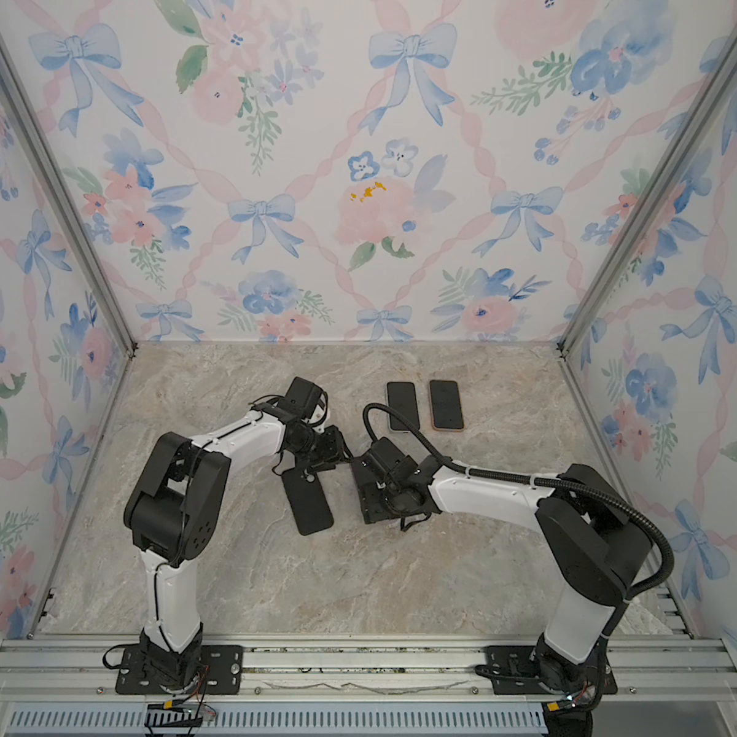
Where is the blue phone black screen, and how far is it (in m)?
(403, 403), 1.103 m
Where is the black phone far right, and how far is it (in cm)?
(446, 414), 108.6 cm
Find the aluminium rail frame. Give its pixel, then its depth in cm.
(673, 670), 77.1 cm
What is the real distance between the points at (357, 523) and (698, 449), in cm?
64.1
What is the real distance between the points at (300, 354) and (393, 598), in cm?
63.8
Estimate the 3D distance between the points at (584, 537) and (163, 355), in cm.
104.9
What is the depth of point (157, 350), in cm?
123.0
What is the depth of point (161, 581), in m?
0.566
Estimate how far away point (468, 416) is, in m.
1.094
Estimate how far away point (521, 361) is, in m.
1.207
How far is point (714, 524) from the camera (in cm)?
83.5
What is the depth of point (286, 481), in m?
0.992
